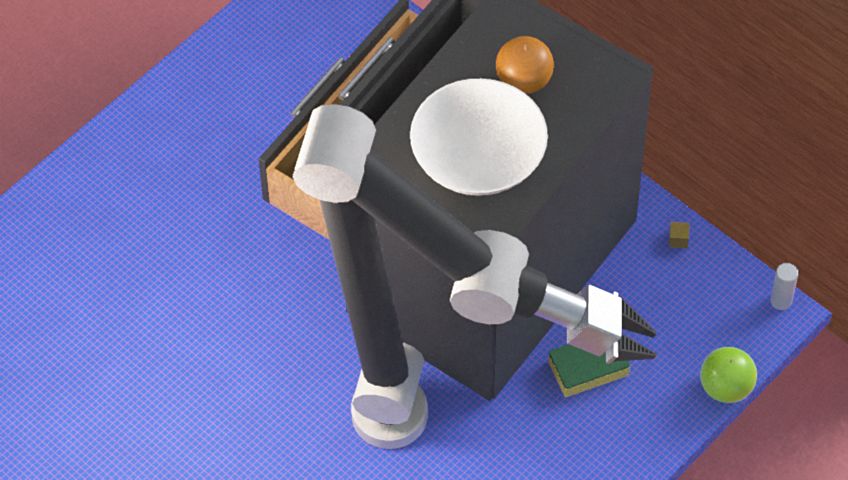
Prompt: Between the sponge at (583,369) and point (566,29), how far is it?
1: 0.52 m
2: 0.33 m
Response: 1: 0.52 m

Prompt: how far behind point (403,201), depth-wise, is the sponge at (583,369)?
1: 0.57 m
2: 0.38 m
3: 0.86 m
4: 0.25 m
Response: 1: 0.57 m

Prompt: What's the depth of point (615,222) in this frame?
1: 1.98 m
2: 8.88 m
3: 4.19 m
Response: 3: 4.19 m

